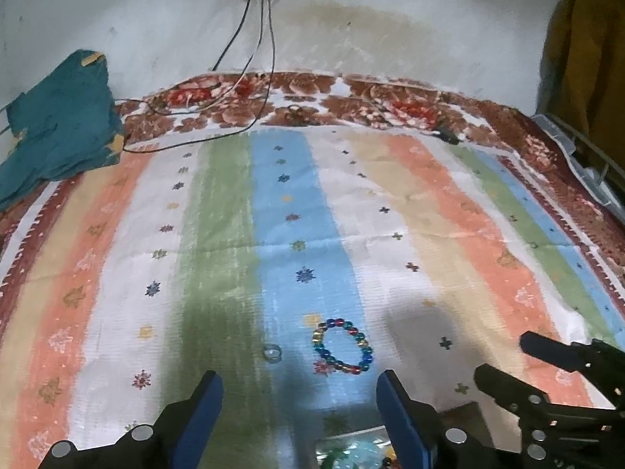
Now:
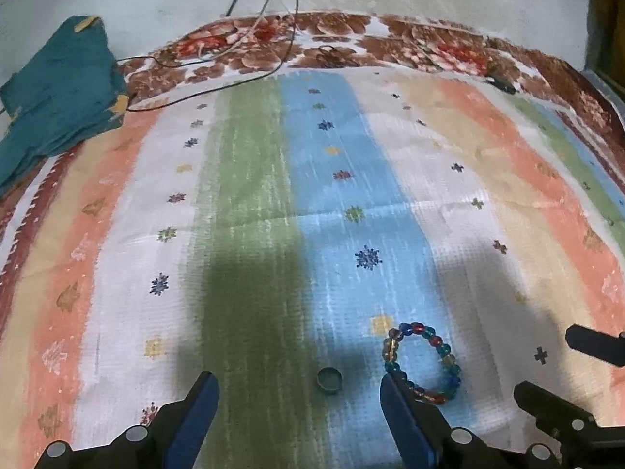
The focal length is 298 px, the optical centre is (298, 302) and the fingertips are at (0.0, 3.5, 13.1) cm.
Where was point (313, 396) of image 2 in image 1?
[260, 364]
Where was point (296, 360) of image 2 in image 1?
[249, 341]
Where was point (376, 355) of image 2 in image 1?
[308, 340]
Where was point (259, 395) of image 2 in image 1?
[222, 361]
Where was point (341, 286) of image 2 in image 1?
[284, 293]
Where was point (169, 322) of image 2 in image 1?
[158, 315]
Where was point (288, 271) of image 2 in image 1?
[246, 283]
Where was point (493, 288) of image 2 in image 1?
[403, 296]
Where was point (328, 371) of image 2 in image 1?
[272, 348]
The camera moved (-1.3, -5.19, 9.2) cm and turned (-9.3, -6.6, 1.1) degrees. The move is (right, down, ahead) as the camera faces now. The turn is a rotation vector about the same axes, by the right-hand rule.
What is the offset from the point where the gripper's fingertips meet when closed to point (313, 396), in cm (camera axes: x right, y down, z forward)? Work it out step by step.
Match in image 1: (260, 364)
Lens distortion: small
Without the rotation = (260, 364) rotated by (9.3, 6.6, -1.1) degrees = (296, 315)
Parallax in y = 315 - 396 = -81 px
Pixels from centre = 315 - 302 = 13 px
Depth = (focal length * move down - pixels from centre * move ahead) / parallax = (298 * (-5.19) - 13 * 9.2) / (-81) = (-1546.62 - 119.6) / (-81) = -1666.22 / (-81) = 20.6 cm
Right of the camera ~ 1.0 cm
Down from the camera ~ 6.7 cm
Offset = (right, down, depth) - fingertips = (1.0, 6.7, 20.6) - (0.0, 3.5, 13.1) = (1.0, 3.2, 7.5) cm
If I closed now, would that point be between the fingertips? no
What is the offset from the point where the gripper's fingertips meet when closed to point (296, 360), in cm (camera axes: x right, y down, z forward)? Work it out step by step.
Match in image 1: (249, 341)
Lens distortion: small
Without the rotation = (249, 341) rotated by (9.3, 6.6, -1.1) degrees = (284, 293)
Parallax in y = 293 - 360 = -67 px
Pixels from centre = 293 - 302 = -9 px
Depth = (focal length * move down - pixels from centre * move ahead) / parallax = (298 * (-5.19) - (-9) * 9.2) / (-67) = (-1546.62 - (-82.8)) / (-67) = -1463.82 / (-67) = 21.8 cm
Right of the camera = (x - centre x) * depth / focal length = (296 - 298) * 21.8 / 298 = -0.1 cm
Down from the camera = (y - centre y) * depth / focal length = (360 - 302) * 21.8 / 298 = 4.2 cm
Offset = (right, down, depth) - fingertips = (-0.1, 4.2, 21.8) - (0.0, 3.5, 13.1) = (-0.1, 0.7, 8.7) cm
If I closed now, would that point be between the fingertips? no
